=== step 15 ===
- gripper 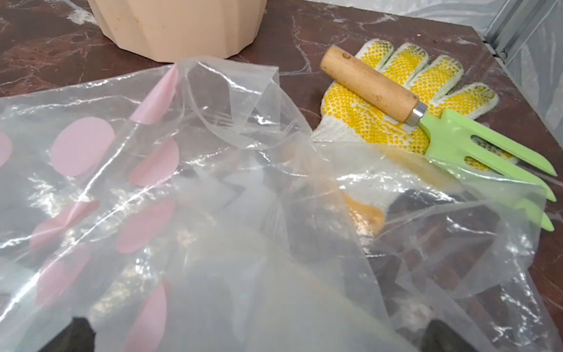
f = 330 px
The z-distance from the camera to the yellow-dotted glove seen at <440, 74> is 31.7 cm.
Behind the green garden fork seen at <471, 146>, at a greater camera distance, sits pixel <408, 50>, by 7.4 cm.
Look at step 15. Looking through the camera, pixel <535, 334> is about 19.5 cm away.
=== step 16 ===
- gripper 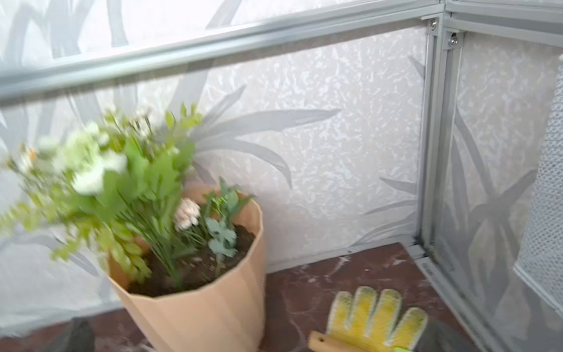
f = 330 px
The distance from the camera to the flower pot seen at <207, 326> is 37.8 cm.
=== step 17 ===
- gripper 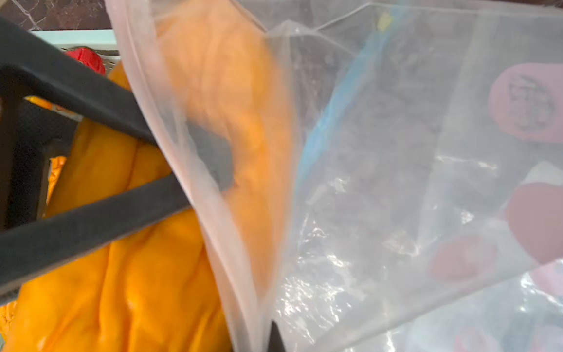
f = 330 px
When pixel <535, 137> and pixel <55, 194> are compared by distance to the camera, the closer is pixel <55, 194>.
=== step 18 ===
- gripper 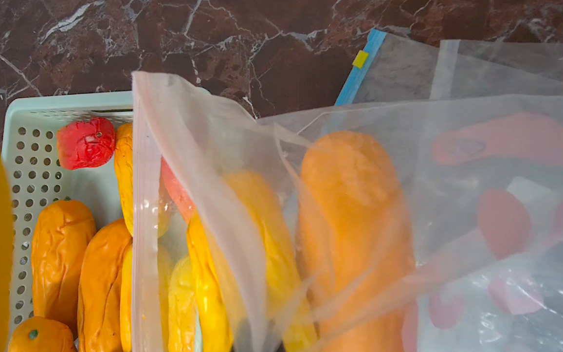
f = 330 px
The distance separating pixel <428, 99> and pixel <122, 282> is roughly 31.4 cm.
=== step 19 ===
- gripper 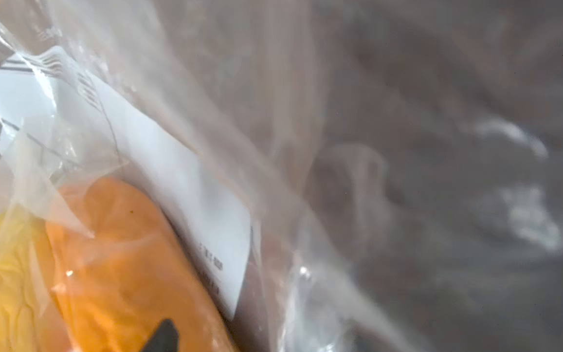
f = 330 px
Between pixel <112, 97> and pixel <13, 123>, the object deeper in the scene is pixel <13, 123>.
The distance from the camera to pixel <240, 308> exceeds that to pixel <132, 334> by 2.1 cm.
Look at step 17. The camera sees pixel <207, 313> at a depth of 10.4 cm.
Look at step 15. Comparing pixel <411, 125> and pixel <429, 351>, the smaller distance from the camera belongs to pixel <429, 351>.
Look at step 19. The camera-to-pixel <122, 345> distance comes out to 10.2 cm.
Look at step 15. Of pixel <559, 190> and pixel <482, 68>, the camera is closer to pixel <559, 190>.
